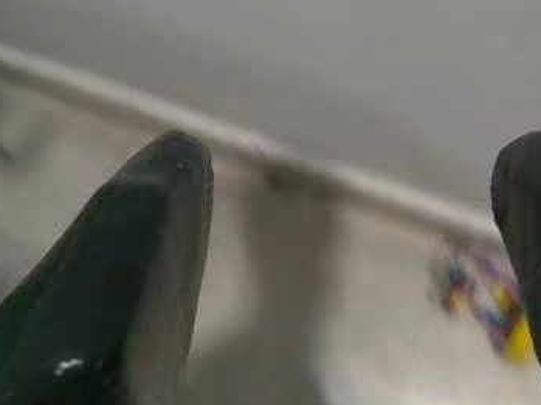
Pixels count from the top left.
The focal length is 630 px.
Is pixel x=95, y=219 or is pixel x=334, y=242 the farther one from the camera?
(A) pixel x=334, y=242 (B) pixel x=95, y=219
A
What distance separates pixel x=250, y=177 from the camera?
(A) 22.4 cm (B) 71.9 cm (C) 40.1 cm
B
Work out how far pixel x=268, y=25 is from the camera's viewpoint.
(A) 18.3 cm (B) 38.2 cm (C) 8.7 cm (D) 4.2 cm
B
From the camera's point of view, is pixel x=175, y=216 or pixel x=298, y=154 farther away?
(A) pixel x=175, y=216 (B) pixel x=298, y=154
B
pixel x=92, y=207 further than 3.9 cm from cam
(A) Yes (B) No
A
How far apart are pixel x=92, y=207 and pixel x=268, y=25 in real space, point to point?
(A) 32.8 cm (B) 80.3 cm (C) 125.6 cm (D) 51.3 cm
A
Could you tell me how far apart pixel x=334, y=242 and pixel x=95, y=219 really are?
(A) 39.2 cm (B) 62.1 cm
B
